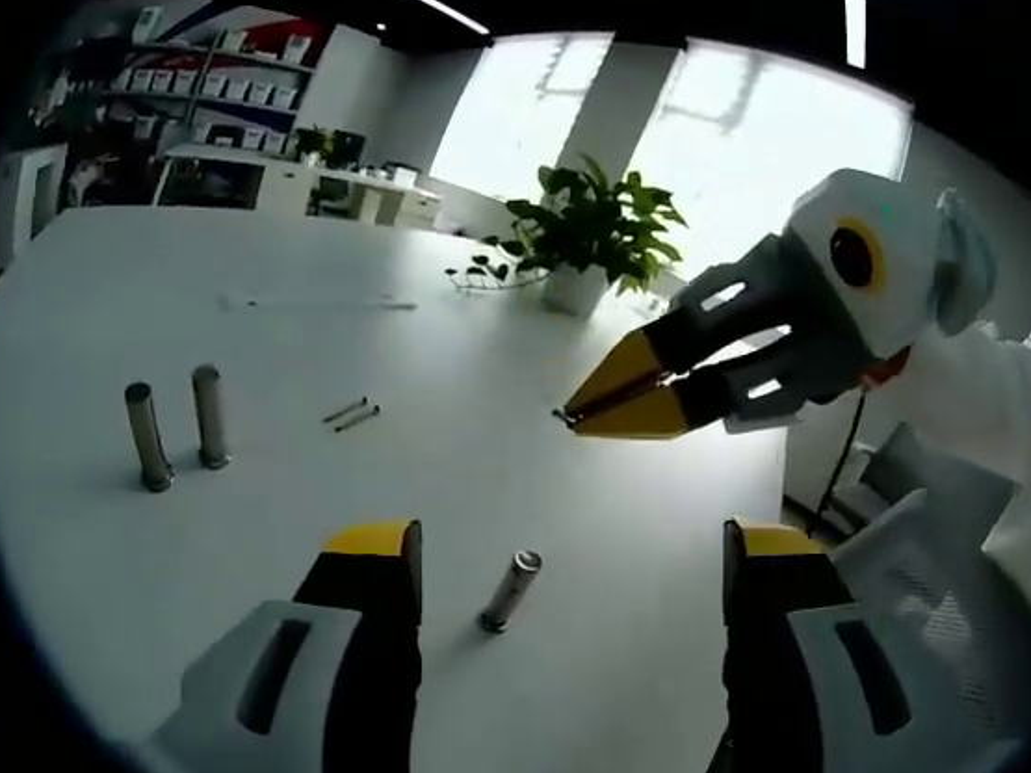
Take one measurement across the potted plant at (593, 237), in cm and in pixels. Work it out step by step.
Real size ≈ 36.6 cm
Endpoints: (539, 183), (646, 289)
Size in pixels = sqrt((646 - 539)^2 + (289 - 183)^2) = 151 px
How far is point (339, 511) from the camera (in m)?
0.201
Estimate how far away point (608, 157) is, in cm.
255.3
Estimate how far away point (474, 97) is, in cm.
341.1
